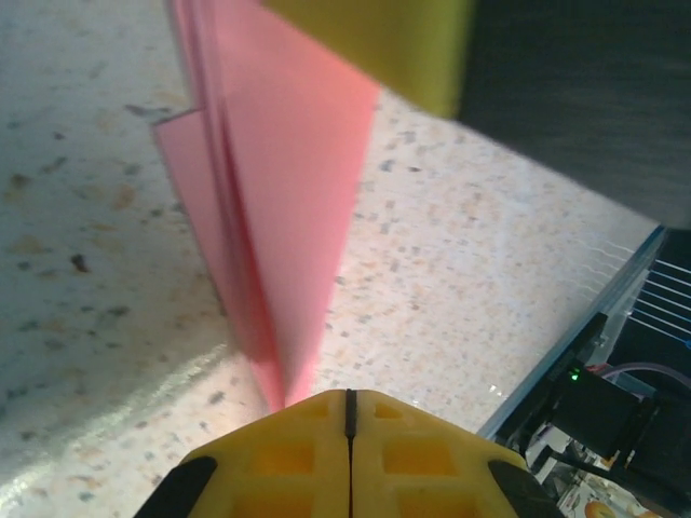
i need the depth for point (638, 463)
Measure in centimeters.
32.2 centimeters.

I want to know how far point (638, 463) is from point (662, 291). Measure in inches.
The distance is about 14.7 inches.

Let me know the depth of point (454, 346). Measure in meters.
Estimated at 0.194 meters.

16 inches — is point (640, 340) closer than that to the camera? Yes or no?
No.

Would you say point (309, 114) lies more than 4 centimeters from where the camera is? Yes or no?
Yes.

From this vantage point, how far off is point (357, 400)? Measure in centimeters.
Point (357, 400) sits about 8.2 centimeters away.

